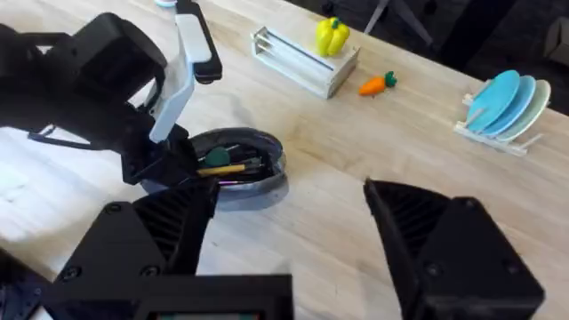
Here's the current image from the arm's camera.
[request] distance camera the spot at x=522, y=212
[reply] Approximately 55.7cm.
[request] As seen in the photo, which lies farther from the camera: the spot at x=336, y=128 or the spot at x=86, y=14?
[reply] The more distant is the spot at x=86, y=14.
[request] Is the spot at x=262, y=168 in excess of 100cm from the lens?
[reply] No.
